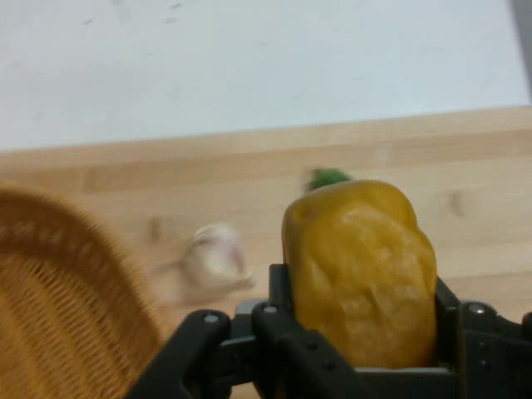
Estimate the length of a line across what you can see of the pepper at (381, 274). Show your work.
Physical span ≈ 4.3 cm
Endpoints: (290, 274), (436, 274)
Span in pixels = 436 - 290 = 146 px
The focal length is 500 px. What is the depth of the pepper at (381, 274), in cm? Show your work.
Distance = focal length · physical span / span in pixels = 500 · 4.3 / 146 = 14.7 cm
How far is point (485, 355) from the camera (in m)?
0.106
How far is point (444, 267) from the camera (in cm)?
39.8
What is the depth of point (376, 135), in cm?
42.8
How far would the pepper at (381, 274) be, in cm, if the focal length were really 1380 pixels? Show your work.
Distance = focal length · physical span / span in pixels = 1380 · 4.3 / 146 = 40.6 cm
